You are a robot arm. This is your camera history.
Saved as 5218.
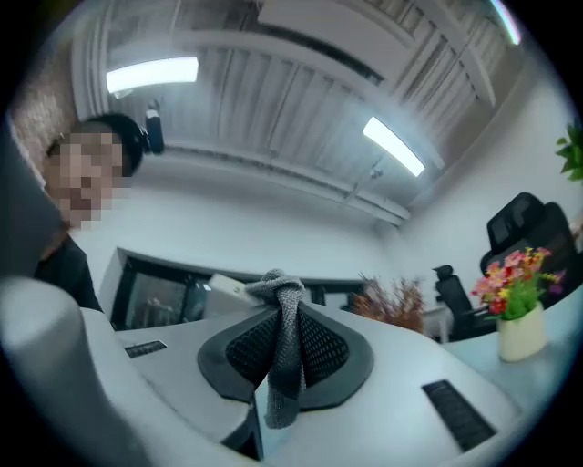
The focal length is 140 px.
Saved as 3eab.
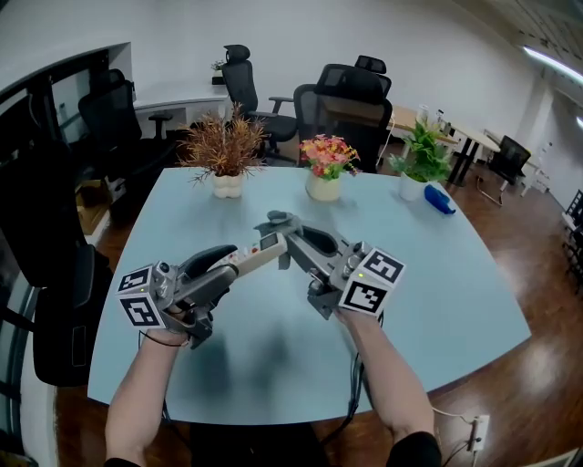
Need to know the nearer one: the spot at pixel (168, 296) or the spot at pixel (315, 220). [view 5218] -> the spot at pixel (168, 296)
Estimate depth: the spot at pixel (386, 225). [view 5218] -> roughly 3.0 m
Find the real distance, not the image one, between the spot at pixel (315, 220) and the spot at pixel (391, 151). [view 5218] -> roughly 1.6 m
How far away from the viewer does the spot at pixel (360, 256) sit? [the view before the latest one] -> roughly 2.5 m
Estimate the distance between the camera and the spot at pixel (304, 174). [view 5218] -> roughly 1.7 m
